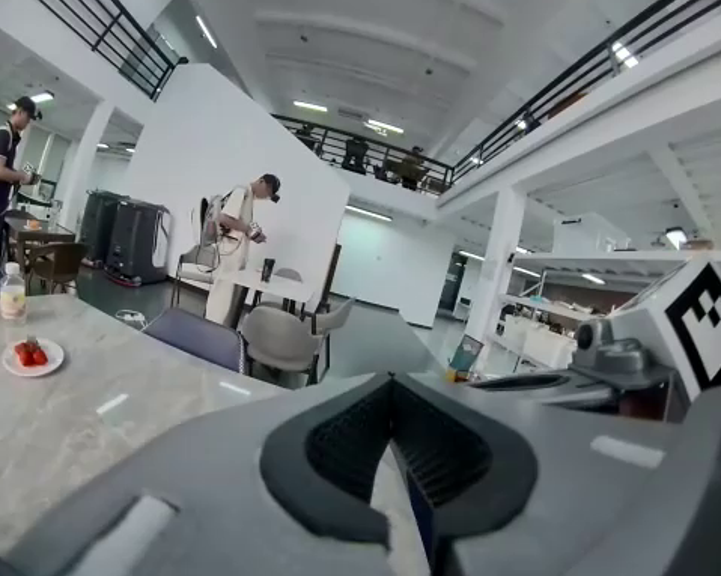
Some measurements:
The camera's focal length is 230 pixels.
At what distance from the camera does the surface at (255,251) appear?
2.93 metres
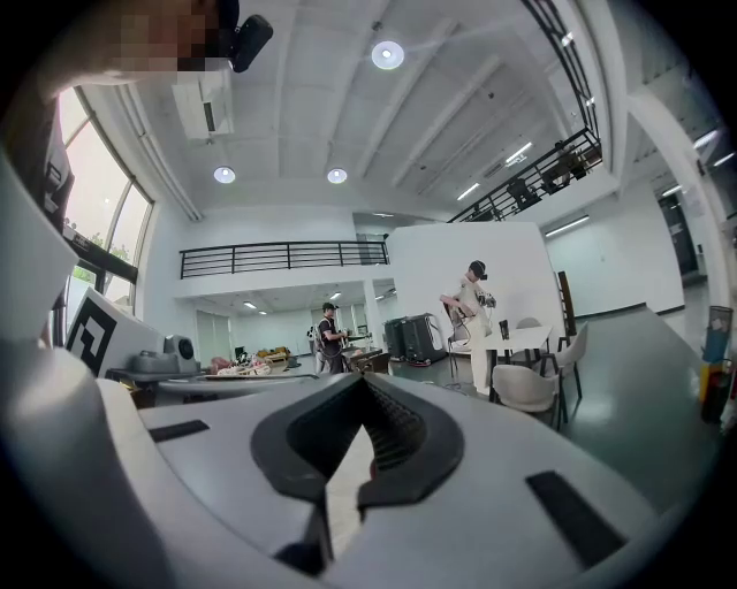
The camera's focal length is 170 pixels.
At what distance from the camera does the surface at (308,327) appear?
8.43 metres
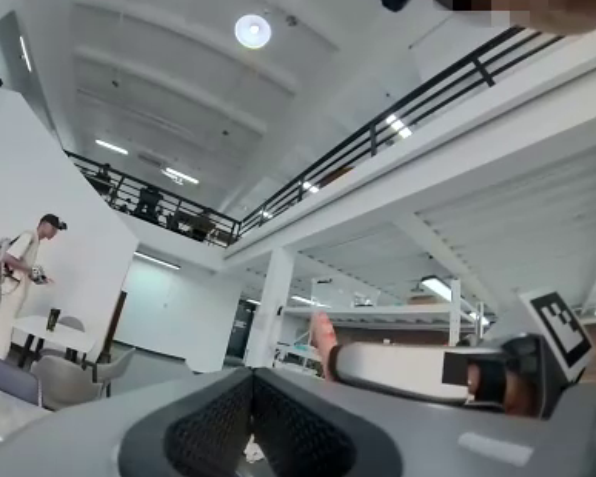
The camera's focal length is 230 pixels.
At what distance from the camera does the surface at (282,53) appear?
4.23 metres
